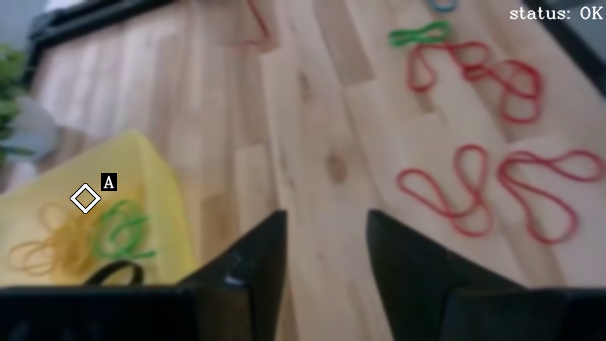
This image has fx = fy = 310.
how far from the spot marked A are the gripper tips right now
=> Roughly 14.5in.
